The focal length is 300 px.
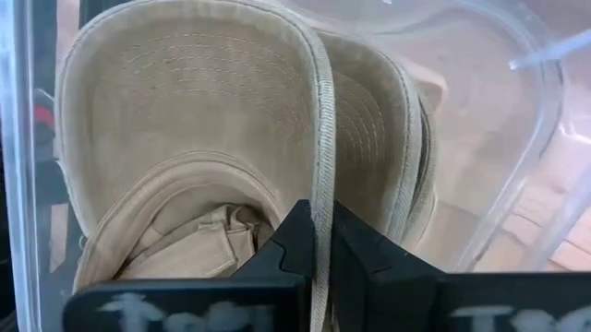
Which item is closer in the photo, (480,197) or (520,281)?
(520,281)

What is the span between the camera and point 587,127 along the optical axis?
0.508 ft

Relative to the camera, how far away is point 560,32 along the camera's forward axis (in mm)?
153

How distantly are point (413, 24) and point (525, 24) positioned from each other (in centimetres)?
5.8

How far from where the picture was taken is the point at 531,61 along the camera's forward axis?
161 mm

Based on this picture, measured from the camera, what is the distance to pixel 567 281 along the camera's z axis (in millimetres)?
34

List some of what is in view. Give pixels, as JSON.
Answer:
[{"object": "tan hat", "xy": [222, 120]}]

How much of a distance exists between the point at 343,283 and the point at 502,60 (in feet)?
0.542

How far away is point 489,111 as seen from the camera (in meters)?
0.175

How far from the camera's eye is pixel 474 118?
0.180 metres

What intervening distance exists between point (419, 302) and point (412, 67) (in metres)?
0.181

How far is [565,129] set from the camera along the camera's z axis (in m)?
0.159

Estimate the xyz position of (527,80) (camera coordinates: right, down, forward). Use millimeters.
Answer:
(129, -47, 164)

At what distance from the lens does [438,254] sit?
0.206 metres

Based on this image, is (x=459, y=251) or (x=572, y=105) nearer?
(x=572, y=105)

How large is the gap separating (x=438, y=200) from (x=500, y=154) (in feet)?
0.150

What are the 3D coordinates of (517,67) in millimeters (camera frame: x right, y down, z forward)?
(124, -55, 165)
